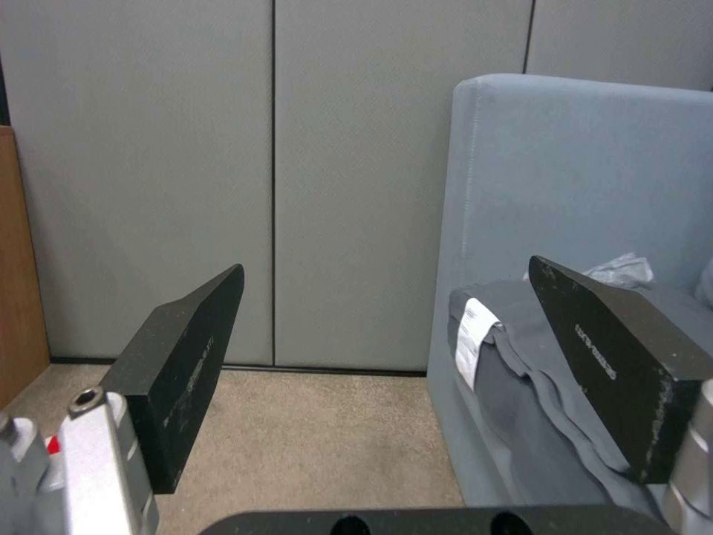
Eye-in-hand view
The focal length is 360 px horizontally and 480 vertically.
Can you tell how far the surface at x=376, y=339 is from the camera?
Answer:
91.5 centimetres
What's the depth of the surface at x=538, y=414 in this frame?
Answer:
36.5 centimetres
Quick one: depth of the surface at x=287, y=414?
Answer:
79.8 centimetres
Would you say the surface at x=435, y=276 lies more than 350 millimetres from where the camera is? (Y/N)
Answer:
Y
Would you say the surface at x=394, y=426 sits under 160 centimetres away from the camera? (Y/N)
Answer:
Y
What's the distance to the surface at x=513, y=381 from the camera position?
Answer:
40.8 centimetres
